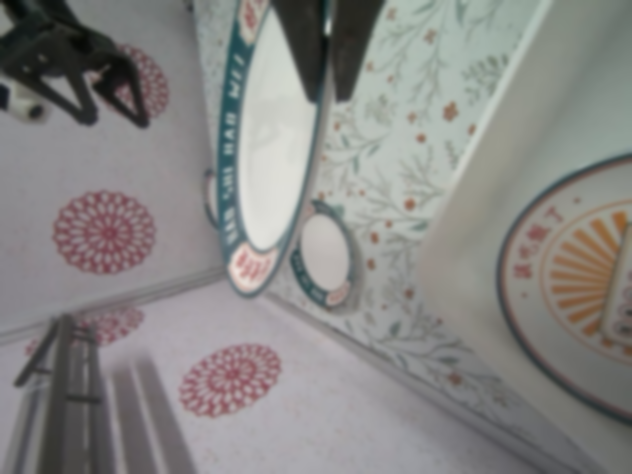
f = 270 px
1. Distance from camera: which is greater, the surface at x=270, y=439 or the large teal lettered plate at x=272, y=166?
The surface at x=270, y=439
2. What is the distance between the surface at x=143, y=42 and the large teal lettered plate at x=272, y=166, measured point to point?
83.1 centimetres
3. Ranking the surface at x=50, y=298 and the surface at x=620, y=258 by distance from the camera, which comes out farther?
The surface at x=50, y=298
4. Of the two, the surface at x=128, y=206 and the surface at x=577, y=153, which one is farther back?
The surface at x=128, y=206
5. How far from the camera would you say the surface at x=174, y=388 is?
46.2 centimetres
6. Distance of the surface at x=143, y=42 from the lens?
73.2 centimetres
